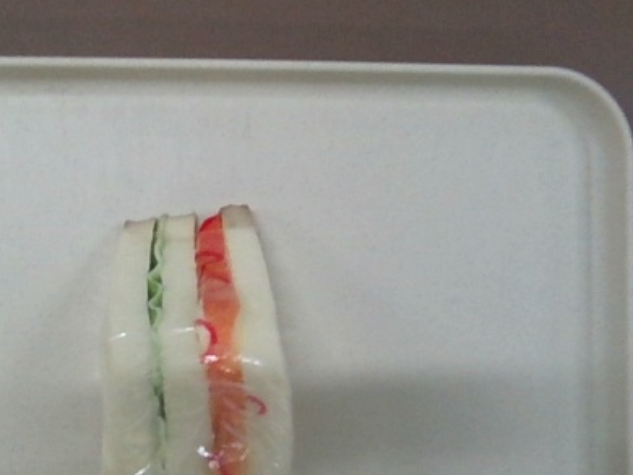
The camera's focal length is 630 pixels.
[request] Give me the depth of the spot at column 327, row 328. A rough figure will do. Answer in a sentence.
[reply] The camera is separated from the spot at column 327, row 328 by 23 cm.
[request] Does the gap between the lens and the spot at column 528, row 302 exceed 11 cm?
[reply] yes
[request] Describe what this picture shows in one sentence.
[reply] A sandwich with green and orange-red fillings, wrapped in clear plastic, lies on a whitish tray with a rounded corner, with a brown surface beyond it.
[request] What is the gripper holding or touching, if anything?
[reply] No gripper is visible, and nothing is seen being held or touched.
[request] Does the sandwich at column 195, row 470 appear closer to the camera than the spot at column 237, row 290 in this picture?
[reply] yes
[request] How far off is the spot at column 129, row 180 from whoever took this picture? A rough figure will do. Answer in a sentence.
[reply] The distance from the camera to the spot at column 129, row 180 is 22 cm.
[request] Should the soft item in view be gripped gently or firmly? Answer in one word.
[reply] Gently
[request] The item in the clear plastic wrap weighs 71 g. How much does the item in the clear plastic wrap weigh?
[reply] 71 g
